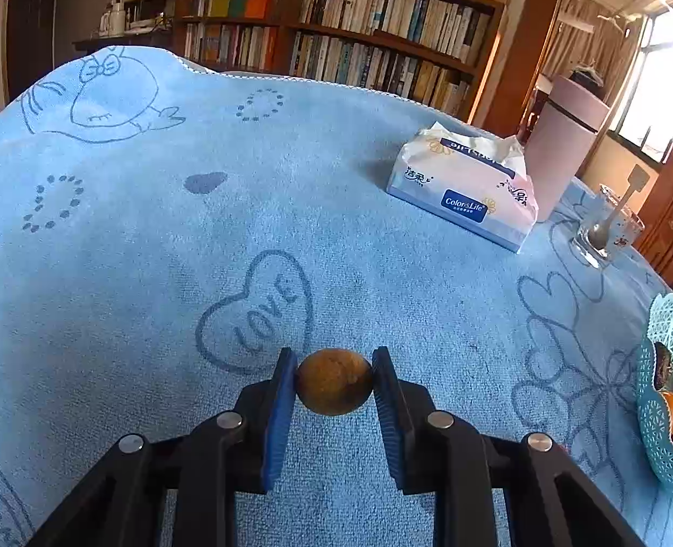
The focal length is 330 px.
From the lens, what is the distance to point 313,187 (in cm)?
25.5

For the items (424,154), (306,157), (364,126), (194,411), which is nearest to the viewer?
(194,411)

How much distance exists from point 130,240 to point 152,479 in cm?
16.1

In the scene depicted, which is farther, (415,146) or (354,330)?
(415,146)

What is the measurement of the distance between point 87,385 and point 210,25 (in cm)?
186.8

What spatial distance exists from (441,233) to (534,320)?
3.87 inches

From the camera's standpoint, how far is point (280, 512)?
105mm

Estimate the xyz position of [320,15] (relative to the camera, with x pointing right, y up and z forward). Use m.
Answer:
(-0.065, 1.044, 1.050)

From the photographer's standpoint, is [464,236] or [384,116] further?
[384,116]

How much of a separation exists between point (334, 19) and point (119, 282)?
1.343m

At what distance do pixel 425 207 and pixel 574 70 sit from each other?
15.714ft

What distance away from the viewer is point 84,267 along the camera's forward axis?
6.15 inches

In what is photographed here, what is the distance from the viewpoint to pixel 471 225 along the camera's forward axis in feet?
0.837

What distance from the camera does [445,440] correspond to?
0.229 feet

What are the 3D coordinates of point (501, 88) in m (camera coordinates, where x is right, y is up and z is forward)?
(0.638, 0.714, 1.023)

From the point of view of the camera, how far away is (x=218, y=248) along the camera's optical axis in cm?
19.1

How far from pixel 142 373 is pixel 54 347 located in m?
0.055

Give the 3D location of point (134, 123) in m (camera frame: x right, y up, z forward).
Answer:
(-0.211, 0.157, 0.274)

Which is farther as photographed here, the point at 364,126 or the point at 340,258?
the point at 364,126

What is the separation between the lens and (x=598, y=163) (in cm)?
301.1

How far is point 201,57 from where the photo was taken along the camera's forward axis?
4.642ft

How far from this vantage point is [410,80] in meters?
1.049

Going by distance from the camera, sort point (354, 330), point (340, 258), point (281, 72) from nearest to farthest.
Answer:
1. point (354, 330)
2. point (340, 258)
3. point (281, 72)
